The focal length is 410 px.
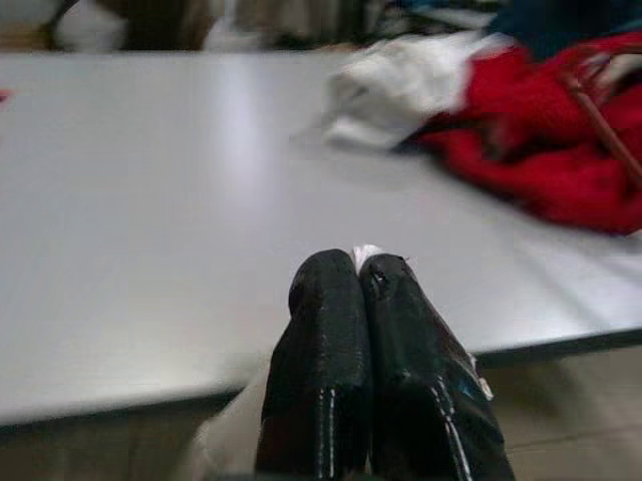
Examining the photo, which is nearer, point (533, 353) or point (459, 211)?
point (533, 353)

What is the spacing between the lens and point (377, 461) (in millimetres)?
64

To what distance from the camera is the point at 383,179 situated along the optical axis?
13.14 inches

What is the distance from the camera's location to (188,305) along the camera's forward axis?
21.9cm

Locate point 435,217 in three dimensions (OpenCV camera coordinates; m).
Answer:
(0.081, -0.018, 0.289)

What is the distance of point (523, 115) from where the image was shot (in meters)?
0.324

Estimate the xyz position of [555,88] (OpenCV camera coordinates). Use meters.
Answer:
(0.184, -0.123, 0.317)

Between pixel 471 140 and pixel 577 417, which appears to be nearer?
pixel 471 140

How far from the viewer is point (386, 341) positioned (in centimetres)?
6.4

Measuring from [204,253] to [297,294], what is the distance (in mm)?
185

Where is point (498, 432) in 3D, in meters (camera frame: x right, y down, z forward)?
(0.026, 0.028, 0.060)

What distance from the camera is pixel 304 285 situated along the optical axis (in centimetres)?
7.9

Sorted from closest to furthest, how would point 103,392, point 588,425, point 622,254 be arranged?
point 103,392
point 622,254
point 588,425

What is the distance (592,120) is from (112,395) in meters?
0.340

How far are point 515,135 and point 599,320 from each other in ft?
0.565

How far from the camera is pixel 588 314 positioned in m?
0.218

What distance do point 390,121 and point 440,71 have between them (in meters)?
0.062

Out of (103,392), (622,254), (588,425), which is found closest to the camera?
(103,392)

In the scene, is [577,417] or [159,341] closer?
[159,341]

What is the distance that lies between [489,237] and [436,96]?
0.151 m

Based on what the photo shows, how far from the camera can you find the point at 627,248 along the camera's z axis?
262 millimetres

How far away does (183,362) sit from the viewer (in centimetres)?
18.9

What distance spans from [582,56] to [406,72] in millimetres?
141
